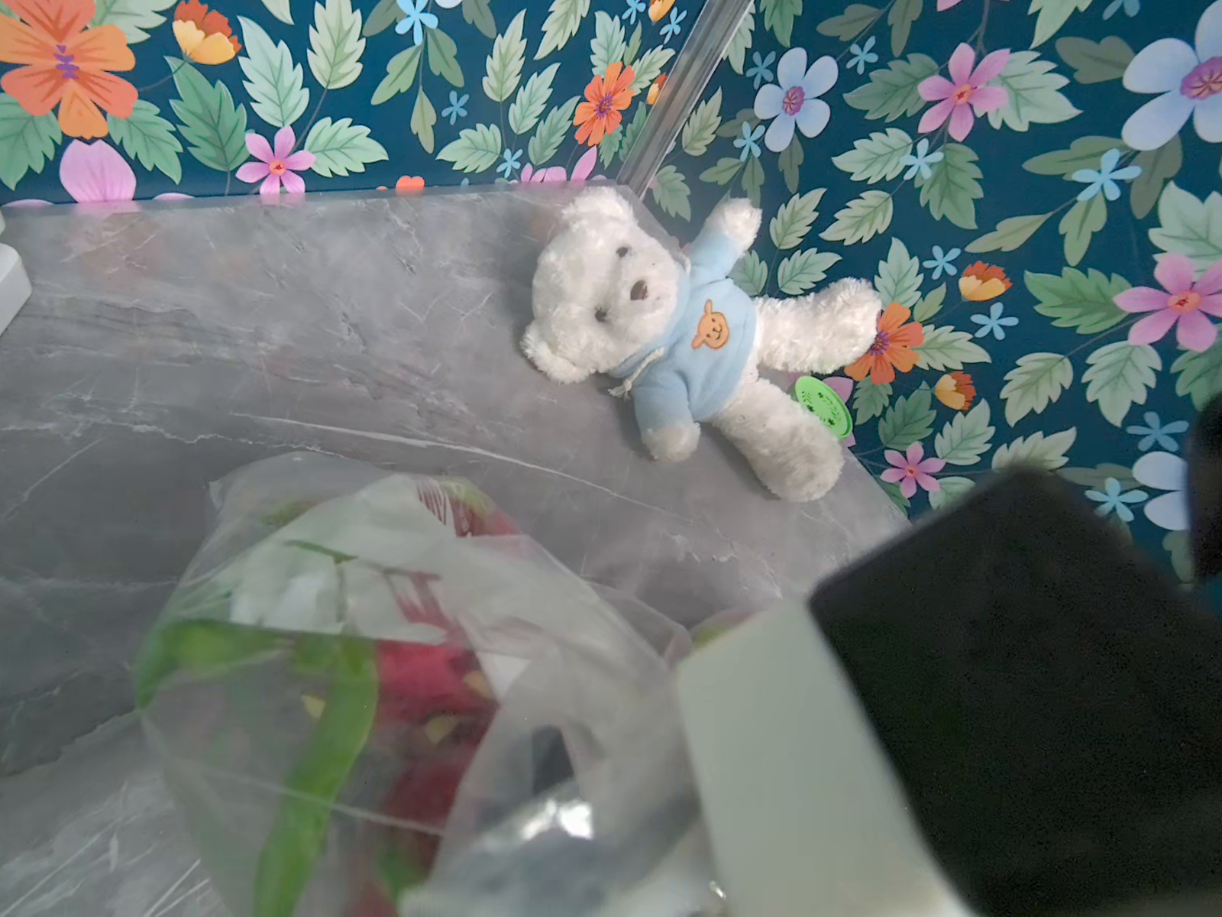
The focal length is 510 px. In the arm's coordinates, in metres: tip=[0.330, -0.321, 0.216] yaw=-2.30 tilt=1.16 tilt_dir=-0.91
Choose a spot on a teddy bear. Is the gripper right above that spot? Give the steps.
Teddy bear: pixel (640, 313)
Going straight down, the gripper lands at: (542, 750)
Error right in the image: about 0.122 m
Error up in the image: about 0.303 m
Image right, in the arm's axes = (cos(yaw), sin(yaw)) = (cos(-2.30), sin(-2.30)) = (-0.666, -0.746)
Image up, in the arm's axes = (-sin(yaw), cos(yaw)) = (0.746, -0.666)
Move = error right * image right + error up * image up = 0.122 * (-0.666, -0.746) + 0.303 * (0.746, -0.666) = (0.145, -0.293) m
Target = tip + move = (0.330, -0.321) + (0.145, -0.293) = (0.475, -0.614) m
Length of the move = sqrt(0.145^2 + (-0.293)^2) = 0.327 m
Lined up (within 0.02 m)? 0.327 >= 0.02, so no
